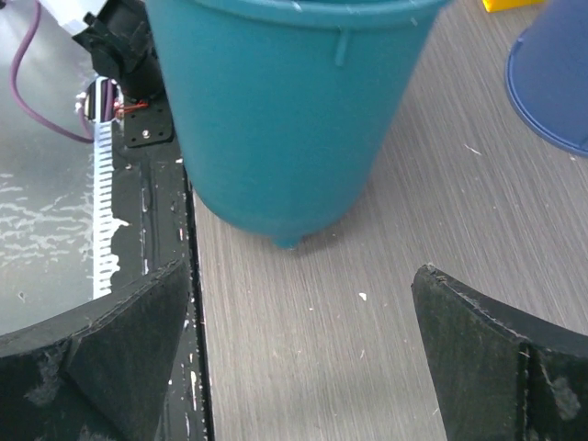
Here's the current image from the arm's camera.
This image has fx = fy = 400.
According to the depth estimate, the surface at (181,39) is 0.242 meters from the camera.
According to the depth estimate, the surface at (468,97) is 0.538 meters from the camera.
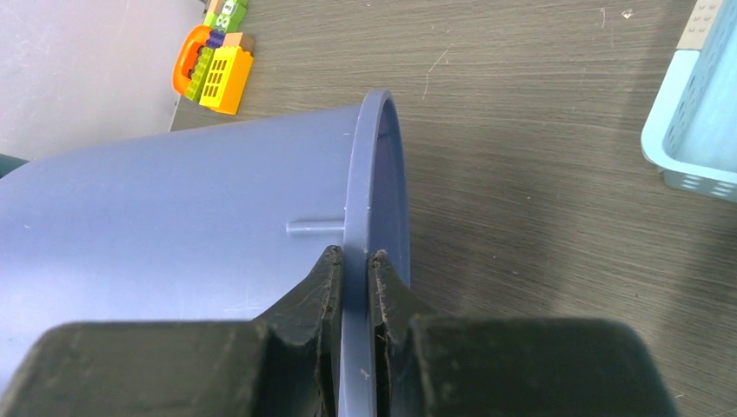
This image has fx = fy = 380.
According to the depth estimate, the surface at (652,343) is 0.253 meters from the camera.
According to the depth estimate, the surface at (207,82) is 0.602 meters from the camera.
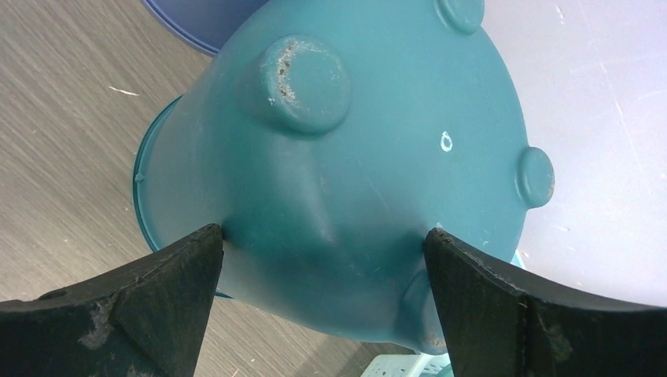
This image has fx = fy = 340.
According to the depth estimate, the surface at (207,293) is 0.129 meters from the camera.
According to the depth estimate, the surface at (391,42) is 0.141 meters from the camera.
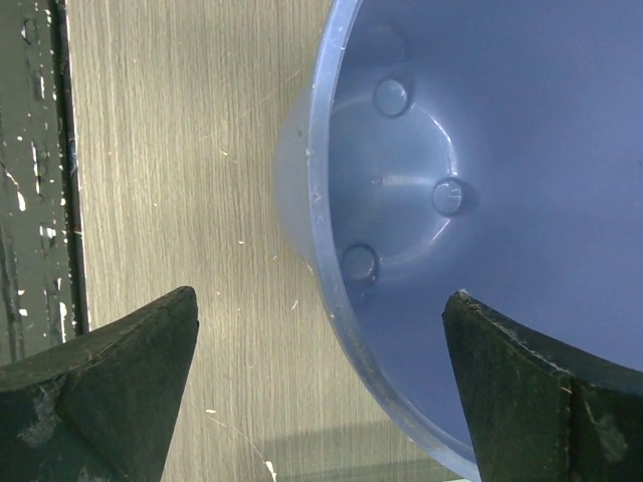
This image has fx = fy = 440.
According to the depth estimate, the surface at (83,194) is 0.352 meters from the camera.
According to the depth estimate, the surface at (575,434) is 0.070 meters from the camera.
